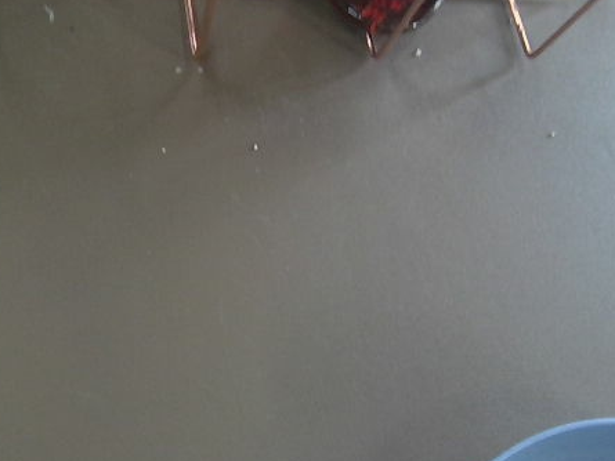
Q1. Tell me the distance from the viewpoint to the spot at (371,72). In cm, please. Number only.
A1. 32.4

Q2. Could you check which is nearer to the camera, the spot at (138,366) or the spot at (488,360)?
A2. spot at (138,366)

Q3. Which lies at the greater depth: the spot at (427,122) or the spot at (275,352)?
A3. spot at (427,122)

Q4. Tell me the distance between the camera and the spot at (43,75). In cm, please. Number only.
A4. 27.6

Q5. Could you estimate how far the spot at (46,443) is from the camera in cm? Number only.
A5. 23.0

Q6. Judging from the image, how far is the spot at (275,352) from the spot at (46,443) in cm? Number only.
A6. 9.4

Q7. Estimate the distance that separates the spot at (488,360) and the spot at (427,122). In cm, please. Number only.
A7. 11.9

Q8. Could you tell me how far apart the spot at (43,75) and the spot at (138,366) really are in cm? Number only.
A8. 13.2

